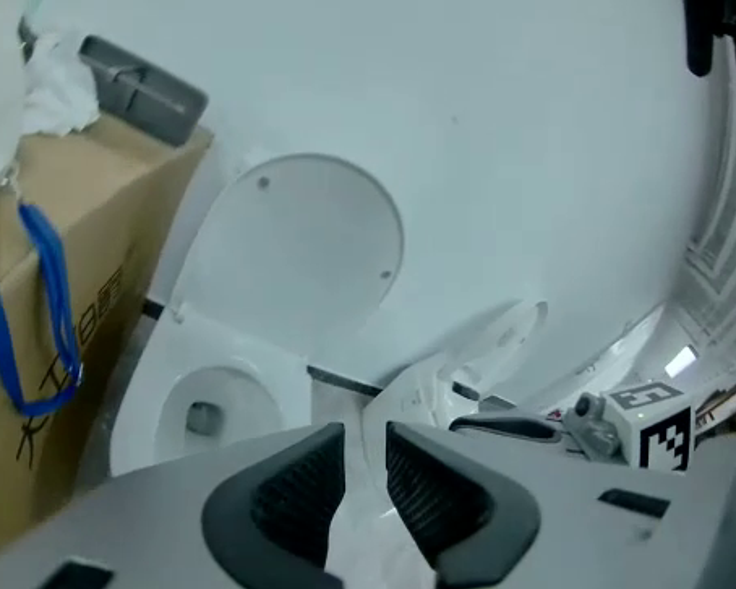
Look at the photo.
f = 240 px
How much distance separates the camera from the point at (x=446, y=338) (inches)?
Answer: Approximately 43.4 in.
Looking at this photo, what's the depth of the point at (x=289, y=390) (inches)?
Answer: Approximately 20.7 in.
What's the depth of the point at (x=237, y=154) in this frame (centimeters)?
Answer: Approximately 49.1 cm.
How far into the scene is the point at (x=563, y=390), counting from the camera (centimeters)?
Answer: Approximately 245.9 cm.
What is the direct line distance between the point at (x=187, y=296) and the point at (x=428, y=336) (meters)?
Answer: Approximately 0.922 m.
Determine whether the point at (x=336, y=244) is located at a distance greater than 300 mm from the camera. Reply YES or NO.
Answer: YES.
